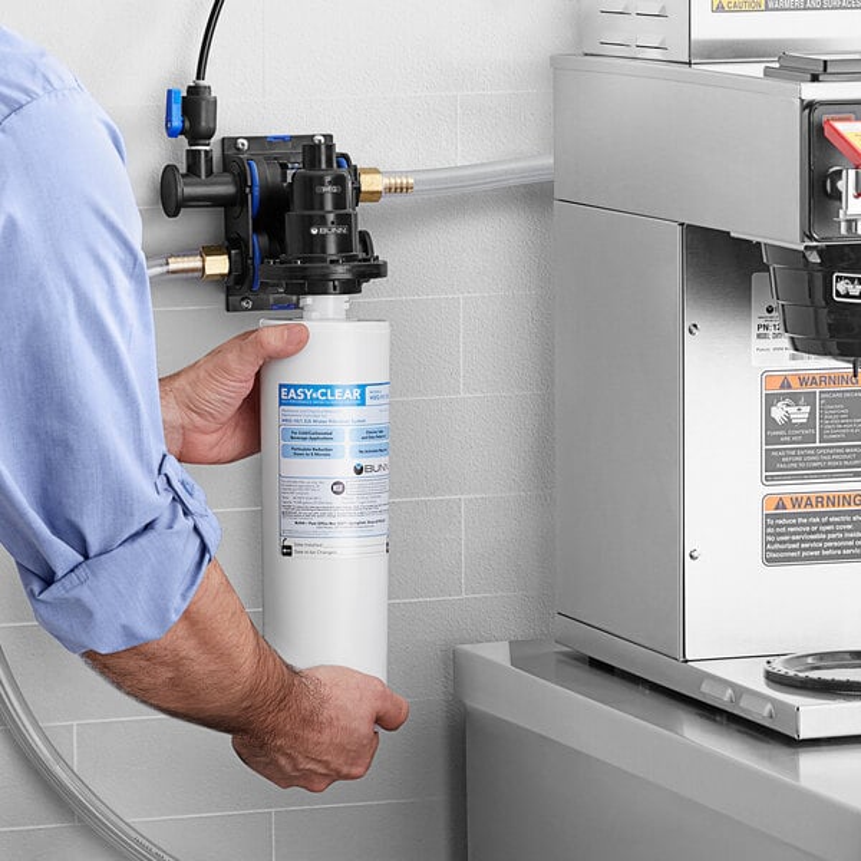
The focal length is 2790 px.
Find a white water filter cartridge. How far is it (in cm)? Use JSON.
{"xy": [326, 497], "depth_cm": 187.3}
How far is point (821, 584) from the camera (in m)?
1.86
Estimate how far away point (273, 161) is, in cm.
199.8
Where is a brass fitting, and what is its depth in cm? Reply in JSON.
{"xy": [201, 263], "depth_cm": 199.5}
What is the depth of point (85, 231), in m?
1.53
